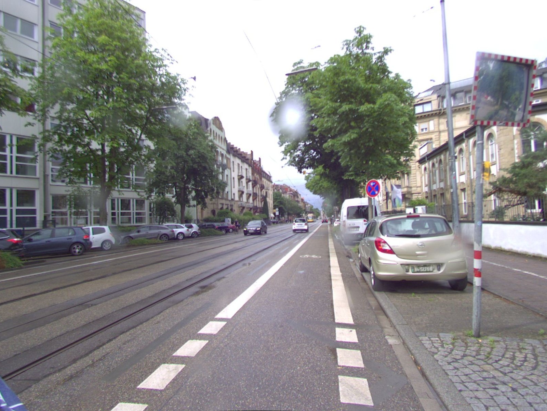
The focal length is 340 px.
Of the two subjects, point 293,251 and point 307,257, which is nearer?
point 307,257

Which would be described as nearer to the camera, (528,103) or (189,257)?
(528,103)

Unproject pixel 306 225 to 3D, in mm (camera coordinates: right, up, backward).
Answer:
(3466, -2003, -36174)

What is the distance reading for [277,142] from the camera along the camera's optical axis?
30378mm

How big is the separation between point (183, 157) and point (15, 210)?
44.4ft

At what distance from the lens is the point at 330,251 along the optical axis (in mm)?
14502

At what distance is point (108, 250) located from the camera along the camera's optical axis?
777 inches

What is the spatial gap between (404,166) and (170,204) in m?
26.7

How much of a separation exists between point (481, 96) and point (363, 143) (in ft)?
37.5

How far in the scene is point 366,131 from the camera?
1407 centimetres

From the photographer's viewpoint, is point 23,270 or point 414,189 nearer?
point 23,270

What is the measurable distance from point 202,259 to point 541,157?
17.2 metres

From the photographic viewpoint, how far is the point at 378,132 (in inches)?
525

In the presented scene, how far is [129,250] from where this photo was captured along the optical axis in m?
19.6

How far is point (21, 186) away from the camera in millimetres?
23741

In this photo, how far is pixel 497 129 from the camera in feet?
79.5

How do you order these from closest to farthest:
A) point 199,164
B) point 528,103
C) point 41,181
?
point 528,103, point 41,181, point 199,164

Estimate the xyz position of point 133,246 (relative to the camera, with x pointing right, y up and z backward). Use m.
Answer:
(-9.39, -2.68, -22.54)

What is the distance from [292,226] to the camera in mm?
36404

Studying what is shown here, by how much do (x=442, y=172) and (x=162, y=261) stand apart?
33.4 metres

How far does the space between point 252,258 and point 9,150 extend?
21.6 m

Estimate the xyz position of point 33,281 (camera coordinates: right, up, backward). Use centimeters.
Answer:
(-631, -193, -870)

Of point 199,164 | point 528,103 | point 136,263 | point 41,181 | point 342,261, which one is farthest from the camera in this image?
point 199,164
